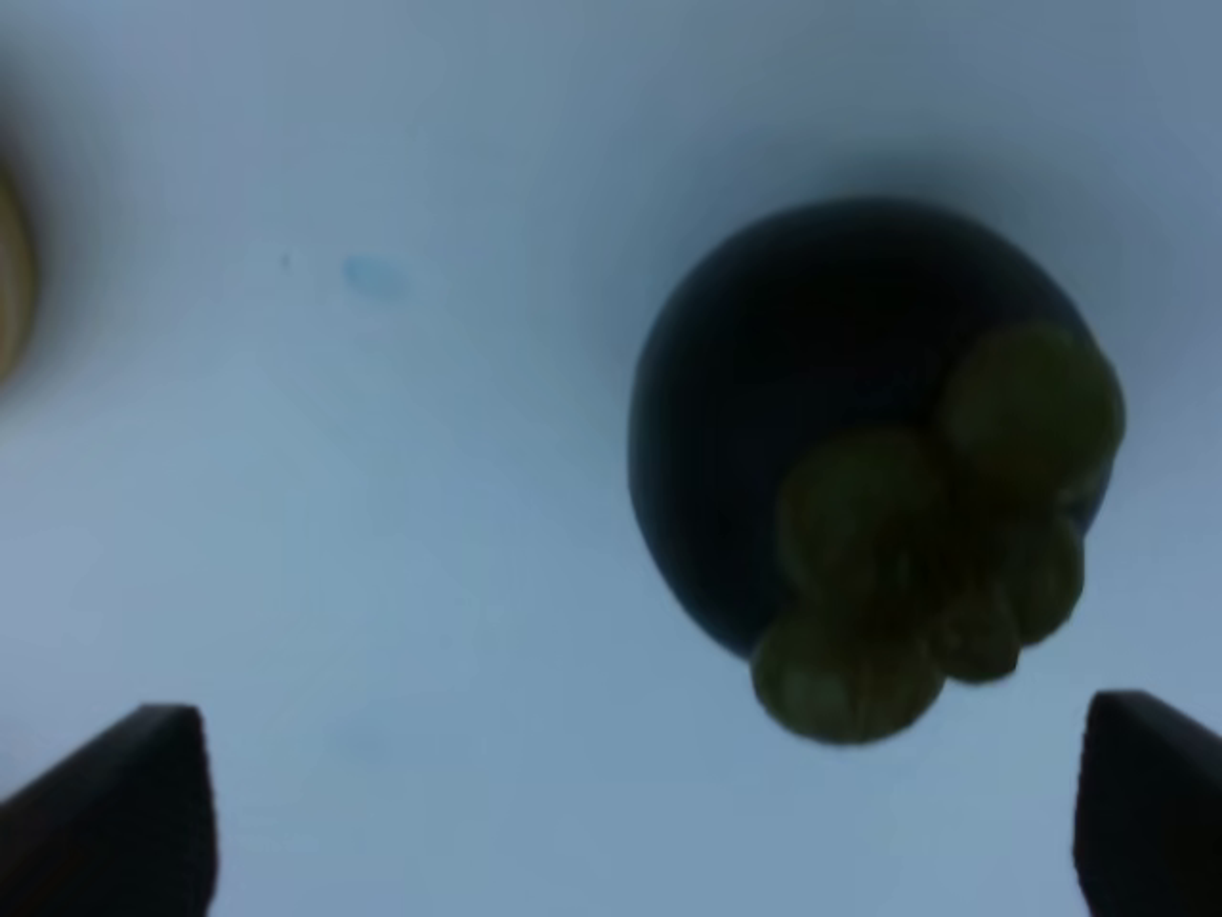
<question>To grasp the green fruit at column 1033, row 402, what opening width is needed?</question>
<answer>0.023m</answer>
